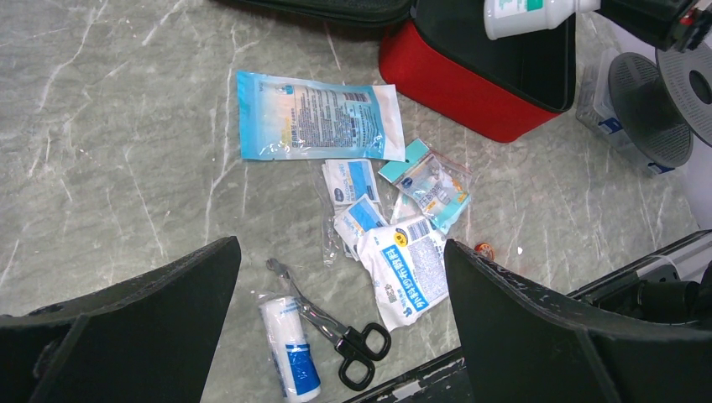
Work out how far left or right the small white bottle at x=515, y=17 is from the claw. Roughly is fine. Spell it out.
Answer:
sixteen centimetres right
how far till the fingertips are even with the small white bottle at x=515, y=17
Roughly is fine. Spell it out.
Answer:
twenty-eight centimetres
